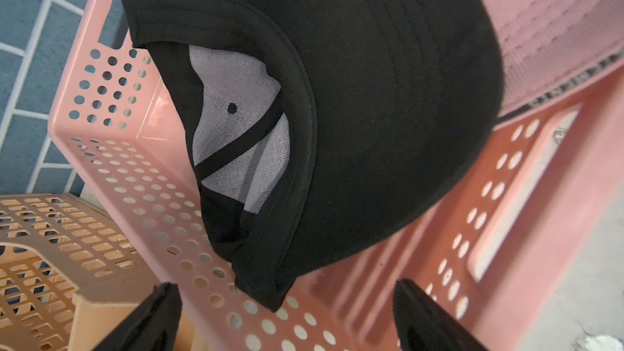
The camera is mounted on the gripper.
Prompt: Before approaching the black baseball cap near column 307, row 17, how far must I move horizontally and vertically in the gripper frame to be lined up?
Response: You'd move 10 mm right and 83 mm up.

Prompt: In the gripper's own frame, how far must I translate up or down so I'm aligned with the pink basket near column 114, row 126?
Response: You'd move 20 mm down.

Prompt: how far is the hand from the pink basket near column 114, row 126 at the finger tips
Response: My estimate: 262 mm.

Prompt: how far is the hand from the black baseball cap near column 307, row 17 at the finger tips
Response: My estimate: 109 mm.

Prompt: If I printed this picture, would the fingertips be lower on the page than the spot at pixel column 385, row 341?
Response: No.

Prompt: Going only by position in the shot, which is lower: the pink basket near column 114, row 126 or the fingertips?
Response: The fingertips are lower in the shot.

